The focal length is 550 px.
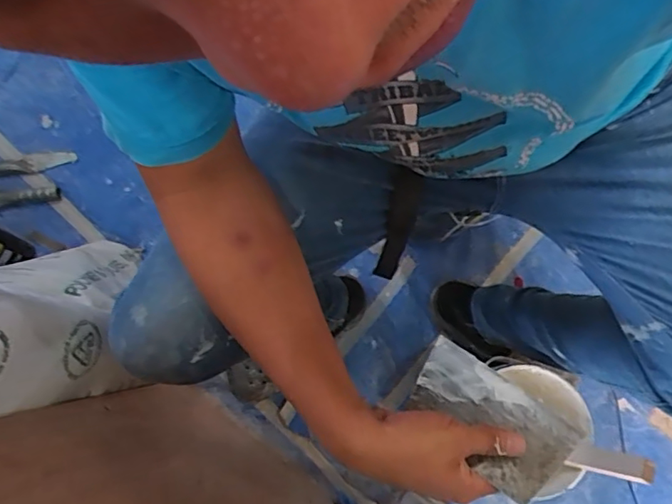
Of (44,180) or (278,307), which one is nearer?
(278,307)

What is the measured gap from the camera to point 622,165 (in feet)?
1.703

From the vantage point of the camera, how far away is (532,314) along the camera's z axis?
750 millimetres

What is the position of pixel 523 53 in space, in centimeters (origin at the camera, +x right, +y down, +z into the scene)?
(9.4, -10.0, 28.4)

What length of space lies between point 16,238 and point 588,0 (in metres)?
0.953

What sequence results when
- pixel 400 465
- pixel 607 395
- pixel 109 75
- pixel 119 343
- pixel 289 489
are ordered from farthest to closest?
pixel 607 395 > pixel 289 489 > pixel 119 343 > pixel 400 465 > pixel 109 75

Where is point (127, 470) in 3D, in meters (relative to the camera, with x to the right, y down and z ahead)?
(-0.188, 0.196, 0.488)

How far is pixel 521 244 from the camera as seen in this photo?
0.992 meters

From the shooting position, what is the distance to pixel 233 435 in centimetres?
83.1

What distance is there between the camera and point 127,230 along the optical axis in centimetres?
96.0

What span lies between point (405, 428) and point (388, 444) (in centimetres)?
1.8

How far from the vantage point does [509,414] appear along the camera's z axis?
47.6cm

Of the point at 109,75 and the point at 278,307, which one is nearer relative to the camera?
the point at 109,75

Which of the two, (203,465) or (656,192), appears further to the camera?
(203,465)

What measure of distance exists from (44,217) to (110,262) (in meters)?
0.227

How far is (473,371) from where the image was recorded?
0.502 m

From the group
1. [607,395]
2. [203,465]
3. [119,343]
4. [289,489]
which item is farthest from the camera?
[607,395]

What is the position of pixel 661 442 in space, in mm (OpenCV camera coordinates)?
(543, 318, 935)

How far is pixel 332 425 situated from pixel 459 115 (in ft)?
0.787

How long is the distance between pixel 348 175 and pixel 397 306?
0.479 metres

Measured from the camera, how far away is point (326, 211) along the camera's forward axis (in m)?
0.516

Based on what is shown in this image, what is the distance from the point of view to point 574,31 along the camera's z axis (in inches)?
10.46

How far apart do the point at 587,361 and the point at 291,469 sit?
18.81 inches
